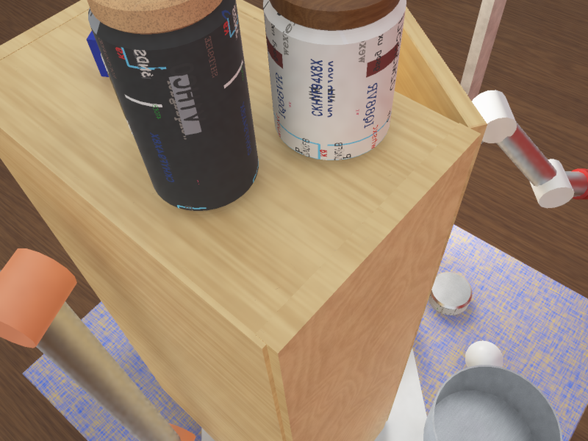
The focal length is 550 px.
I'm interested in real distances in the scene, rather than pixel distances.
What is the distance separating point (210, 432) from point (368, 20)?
2.681 ft

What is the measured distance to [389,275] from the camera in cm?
40.2

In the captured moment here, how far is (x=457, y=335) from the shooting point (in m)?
1.09

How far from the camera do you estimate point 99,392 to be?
22.10 inches

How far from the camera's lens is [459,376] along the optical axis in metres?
0.95

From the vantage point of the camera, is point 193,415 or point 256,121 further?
point 193,415

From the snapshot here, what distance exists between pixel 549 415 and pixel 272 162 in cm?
76.3

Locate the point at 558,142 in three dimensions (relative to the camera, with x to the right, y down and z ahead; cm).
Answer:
(106.1, -31.1, 221.3)

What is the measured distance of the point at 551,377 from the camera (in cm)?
103.1

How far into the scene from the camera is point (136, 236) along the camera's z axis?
1.138 feet

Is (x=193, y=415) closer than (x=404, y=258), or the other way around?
(x=404, y=258)

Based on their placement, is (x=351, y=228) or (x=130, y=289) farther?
(x=130, y=289)

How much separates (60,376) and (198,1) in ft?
3.30

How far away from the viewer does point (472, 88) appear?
216.4 cm

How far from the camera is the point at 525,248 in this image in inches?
76.13

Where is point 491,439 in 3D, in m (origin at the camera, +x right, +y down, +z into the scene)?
(0.346, 0.385, 0.967)

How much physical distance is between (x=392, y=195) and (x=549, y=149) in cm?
208.7
